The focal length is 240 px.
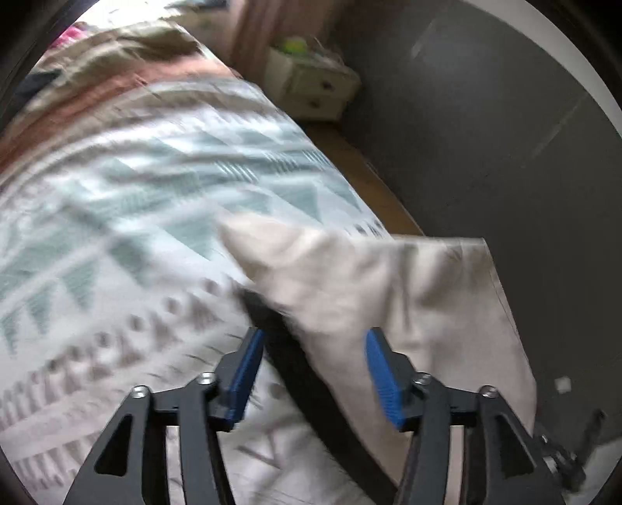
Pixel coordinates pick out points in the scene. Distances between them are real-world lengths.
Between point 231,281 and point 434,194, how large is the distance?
109.2 cm

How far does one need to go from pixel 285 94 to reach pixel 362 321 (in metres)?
1.14

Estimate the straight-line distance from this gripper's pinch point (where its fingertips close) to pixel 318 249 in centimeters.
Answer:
5.0

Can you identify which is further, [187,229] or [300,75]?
[300,75]

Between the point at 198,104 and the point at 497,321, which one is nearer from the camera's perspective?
the point at 497,321

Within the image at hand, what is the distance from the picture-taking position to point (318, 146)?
1166mm

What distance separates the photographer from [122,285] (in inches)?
7.47

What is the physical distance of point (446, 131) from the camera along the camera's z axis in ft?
2.68

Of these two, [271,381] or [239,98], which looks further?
[239,98]

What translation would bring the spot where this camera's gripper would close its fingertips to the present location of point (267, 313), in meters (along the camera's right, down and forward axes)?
(-0.044, 0.007, 0.096)

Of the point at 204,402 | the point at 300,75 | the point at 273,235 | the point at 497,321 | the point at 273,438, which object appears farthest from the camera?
the point at 300,75

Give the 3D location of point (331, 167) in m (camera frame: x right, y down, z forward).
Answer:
(0.033, -0.179, 0.389)

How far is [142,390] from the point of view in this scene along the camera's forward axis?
0.06m

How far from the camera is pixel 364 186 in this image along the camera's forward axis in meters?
1.13

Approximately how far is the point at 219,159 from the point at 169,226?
0.448ft

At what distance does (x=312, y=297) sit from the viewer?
0.13 m

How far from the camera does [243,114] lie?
38.2 cm

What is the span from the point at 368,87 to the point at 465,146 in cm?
61.2

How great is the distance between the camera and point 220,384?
0.07 meters

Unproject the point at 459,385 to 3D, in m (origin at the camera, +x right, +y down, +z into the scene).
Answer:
(0.135, 0.105, 0.170)

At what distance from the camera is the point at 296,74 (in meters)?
0.79

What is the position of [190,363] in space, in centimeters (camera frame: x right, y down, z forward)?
(-10.9, 8.4, 18.3)

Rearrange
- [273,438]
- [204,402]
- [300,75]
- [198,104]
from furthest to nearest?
[300,75], [198,104], [273,438], [204,402]

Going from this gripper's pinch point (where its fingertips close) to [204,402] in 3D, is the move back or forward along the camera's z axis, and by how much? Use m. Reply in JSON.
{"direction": "back", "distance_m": 0.067}

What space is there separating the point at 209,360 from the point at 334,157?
1.21 meters

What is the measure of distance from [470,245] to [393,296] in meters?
0.18

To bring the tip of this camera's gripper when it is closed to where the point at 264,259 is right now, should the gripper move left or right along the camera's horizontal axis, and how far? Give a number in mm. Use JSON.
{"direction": "left", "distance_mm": 28}
